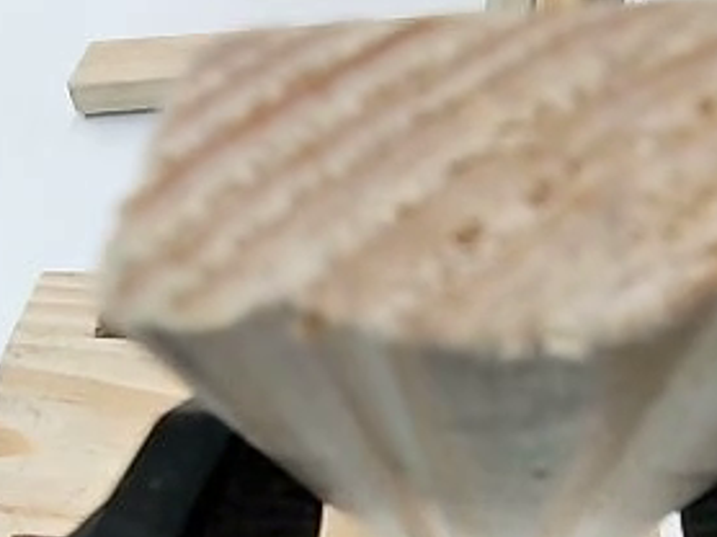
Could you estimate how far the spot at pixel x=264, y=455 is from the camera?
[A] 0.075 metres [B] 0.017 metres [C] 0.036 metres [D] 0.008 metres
A
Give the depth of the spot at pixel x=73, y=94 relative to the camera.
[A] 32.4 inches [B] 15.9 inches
B
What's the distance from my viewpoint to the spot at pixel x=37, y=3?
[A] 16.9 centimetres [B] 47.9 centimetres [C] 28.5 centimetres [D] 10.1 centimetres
B
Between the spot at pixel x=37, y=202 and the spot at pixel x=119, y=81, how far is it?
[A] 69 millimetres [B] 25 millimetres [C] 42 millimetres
A
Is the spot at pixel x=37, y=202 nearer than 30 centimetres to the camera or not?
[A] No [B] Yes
A
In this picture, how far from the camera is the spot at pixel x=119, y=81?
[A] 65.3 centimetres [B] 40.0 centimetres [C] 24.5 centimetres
B
